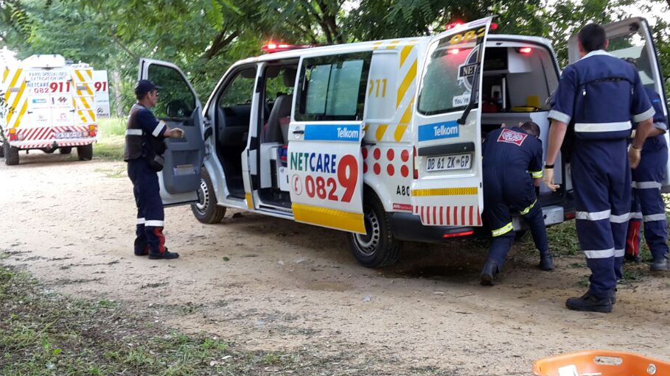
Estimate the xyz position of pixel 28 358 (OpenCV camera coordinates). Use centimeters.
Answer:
(-179, 100, 467)

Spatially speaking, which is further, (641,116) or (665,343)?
(641,116)

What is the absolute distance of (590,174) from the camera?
534 centimetres

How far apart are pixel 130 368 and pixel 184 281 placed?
7.76 ft

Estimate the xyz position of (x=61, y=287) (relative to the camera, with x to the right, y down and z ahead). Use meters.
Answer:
(-2.25, 0.82, 6.59)

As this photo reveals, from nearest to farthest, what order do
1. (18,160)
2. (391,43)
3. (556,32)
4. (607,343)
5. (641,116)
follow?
1. (607,343)
2. (641,116)
3. (391,43)
4. (556,32)
5. (18,160)

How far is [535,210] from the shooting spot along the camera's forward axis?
6335 millimetres

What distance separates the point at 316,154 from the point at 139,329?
2540 millimetres

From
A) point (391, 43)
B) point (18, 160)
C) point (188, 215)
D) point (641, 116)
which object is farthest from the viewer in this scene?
point (18, 160)

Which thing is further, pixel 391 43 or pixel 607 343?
pixel 391 43

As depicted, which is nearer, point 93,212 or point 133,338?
point 133,338

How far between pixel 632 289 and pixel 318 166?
113 inches

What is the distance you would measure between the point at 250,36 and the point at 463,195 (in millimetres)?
5976

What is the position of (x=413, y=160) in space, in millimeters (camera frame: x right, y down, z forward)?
(622, -220, 6185)

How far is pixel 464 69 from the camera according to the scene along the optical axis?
5.72 meters

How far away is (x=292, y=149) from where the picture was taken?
7.51 metres

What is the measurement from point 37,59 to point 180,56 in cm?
718

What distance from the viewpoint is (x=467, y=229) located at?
19.7 feet

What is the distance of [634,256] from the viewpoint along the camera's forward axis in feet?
22.3

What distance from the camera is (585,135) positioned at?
5.34 meters

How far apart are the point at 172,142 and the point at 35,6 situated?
4958mm

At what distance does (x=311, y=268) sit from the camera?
285 inches

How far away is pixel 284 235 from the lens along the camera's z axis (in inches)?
350
